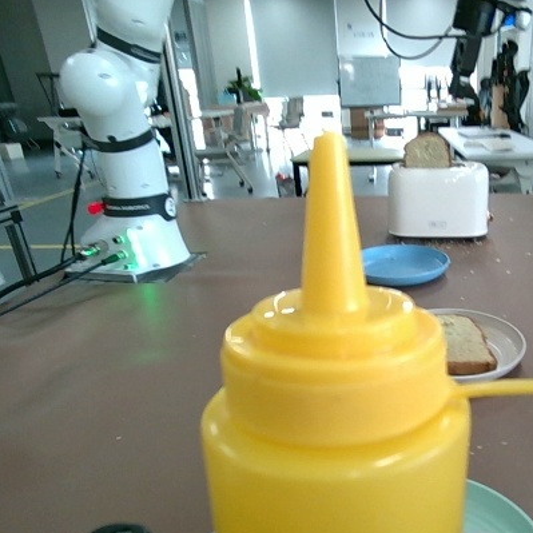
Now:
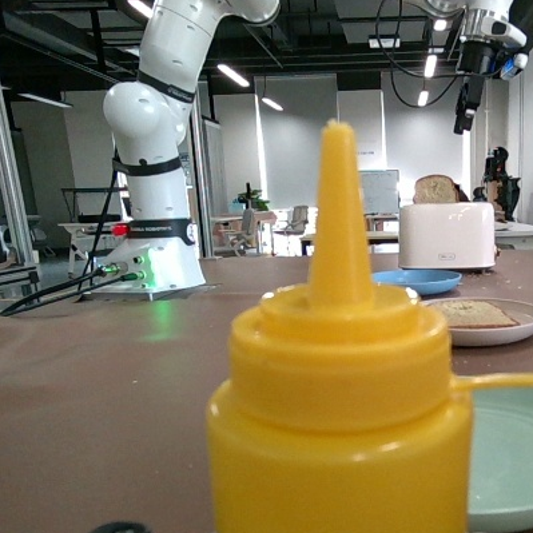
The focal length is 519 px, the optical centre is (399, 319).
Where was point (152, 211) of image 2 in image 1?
[128, 189]
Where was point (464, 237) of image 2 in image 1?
[456, 205]
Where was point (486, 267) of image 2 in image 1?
[478, 236]
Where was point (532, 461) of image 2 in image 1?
out of view
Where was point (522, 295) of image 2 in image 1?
[509, 287]
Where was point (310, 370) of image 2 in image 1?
moved
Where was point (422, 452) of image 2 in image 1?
moved
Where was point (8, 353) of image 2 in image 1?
out of view
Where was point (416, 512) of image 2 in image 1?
moved
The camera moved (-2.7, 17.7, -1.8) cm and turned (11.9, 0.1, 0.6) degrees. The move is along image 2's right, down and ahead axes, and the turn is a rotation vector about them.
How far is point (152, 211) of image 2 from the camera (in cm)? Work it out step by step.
In image 1: (128, 189)
Lens distortion: small
With the camera's turn undone = (128, 189) rotated by (-11.9, -0.1, -0.6) degrees = (134, 302)
Shift in y = 302 - 211 = 91 px
Pixels from centre = 302 - 319 = -17 px
Depth = (focal length · move down - pixels from centre · move ahead) / shift = (519 · 17.7 - (-17) · (-1.8)) / 91 = (9186.3 - 30.6) / 91 = 9155.7 / 91 = 100.6 cm
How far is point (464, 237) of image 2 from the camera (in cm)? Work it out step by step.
In image 1: (456, 205)
Lens distortion: small
With the camera's turn undone = (456, 205) rotated by (-11.9, -0.1, -0.6) degrees = (453, 314)
Shift in y = 314 - 237 = 77 px
Pixels from centre = 314 - 319 = -5 px
Depth = (focal length · move down - pixels from centre · move ahead) / shift = (519 · 17.7 - (-5) · (-1.8)) / 77 = (9186.3 - 9) / 77 = 9177.3 / 77 = 119.2 cm
